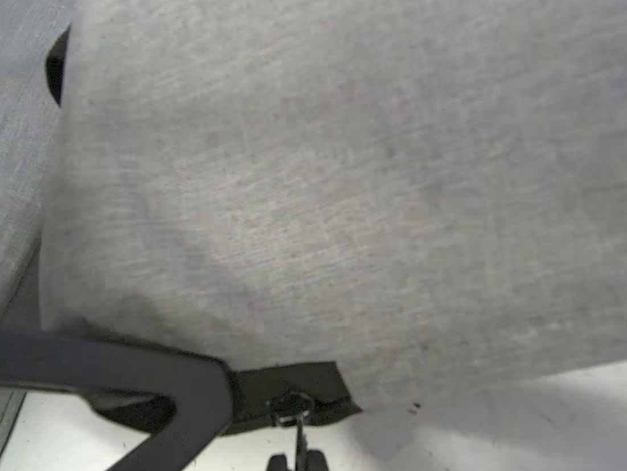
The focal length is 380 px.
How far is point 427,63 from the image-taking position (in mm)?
97

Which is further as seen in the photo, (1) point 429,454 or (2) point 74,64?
(2) point 74,64

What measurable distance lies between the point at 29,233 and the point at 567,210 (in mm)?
240

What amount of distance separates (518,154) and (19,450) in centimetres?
25.6

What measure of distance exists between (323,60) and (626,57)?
6.7 cm

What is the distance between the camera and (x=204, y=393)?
9.6 cm

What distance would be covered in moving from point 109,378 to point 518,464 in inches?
4.27

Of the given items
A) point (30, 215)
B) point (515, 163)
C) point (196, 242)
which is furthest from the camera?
point (30, 215)

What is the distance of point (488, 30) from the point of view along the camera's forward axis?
9.4cm

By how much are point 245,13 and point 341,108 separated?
4.3cm

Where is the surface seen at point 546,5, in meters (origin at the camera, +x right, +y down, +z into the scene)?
(0.052, -0.047, 0.092)

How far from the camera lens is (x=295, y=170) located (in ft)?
0.348

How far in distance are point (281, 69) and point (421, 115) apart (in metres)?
0.041

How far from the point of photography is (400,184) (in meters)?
0.099

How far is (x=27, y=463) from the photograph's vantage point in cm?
18.2

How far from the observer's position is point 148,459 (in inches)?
3.23

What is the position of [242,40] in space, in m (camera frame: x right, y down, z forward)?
(-0.022, -0.053, 0.116)

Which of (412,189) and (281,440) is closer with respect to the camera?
(412,189)

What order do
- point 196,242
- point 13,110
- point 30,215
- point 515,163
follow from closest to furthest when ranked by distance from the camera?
point 515,163 → point 196,242 → point 30,215 → point 13,110

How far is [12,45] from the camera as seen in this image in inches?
11.45

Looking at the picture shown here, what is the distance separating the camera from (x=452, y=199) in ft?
0.316

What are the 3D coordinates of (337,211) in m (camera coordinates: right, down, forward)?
(0.006, -0.006, 0.103)
